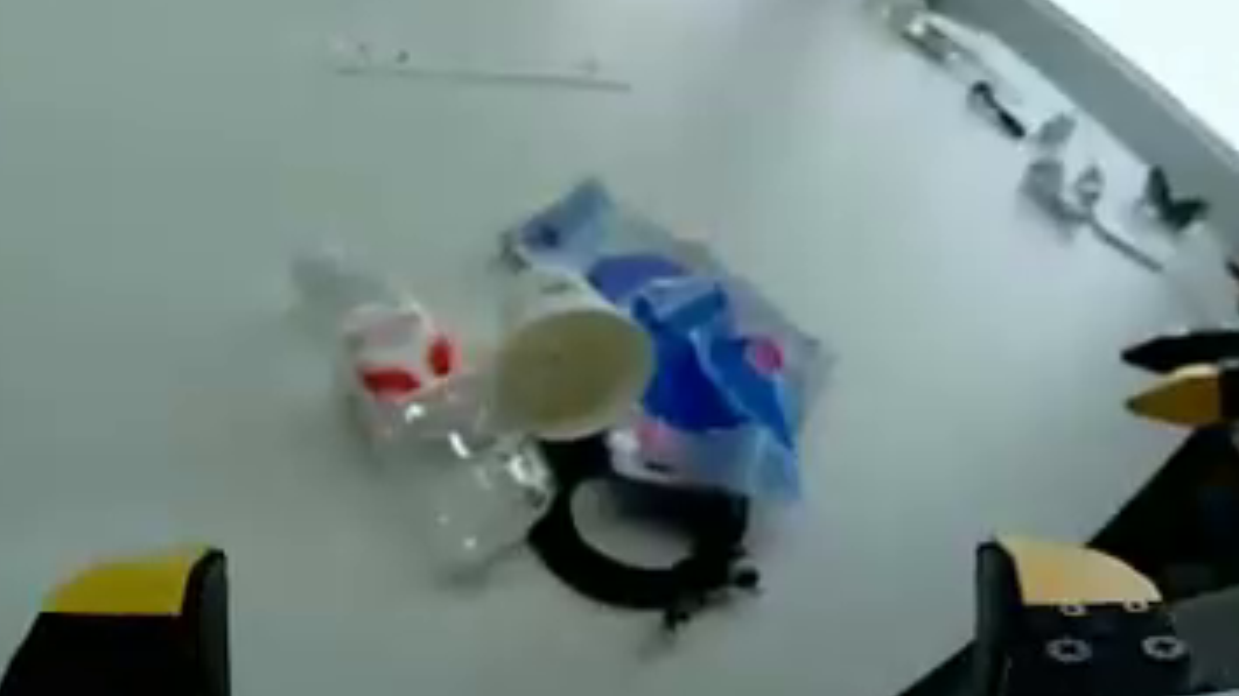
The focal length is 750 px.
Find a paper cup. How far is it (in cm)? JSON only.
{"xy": [568, 375], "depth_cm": 33.6}
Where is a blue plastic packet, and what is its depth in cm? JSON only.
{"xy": [719, 421], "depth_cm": 34.8}
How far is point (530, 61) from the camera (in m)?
0.700
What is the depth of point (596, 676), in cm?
28.0
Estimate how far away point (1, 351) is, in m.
0.290
